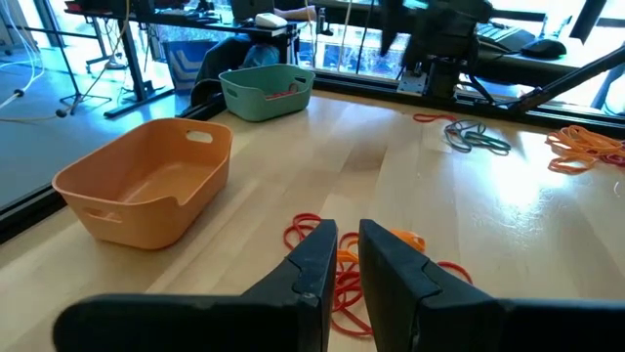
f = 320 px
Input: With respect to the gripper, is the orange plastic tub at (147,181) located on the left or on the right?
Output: left
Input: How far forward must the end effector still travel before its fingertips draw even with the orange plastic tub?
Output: ~22.7 cm
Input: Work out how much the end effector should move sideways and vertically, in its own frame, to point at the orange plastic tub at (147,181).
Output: 19.5 cm left / 6.5 cm down
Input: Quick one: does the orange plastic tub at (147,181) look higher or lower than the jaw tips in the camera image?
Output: higher
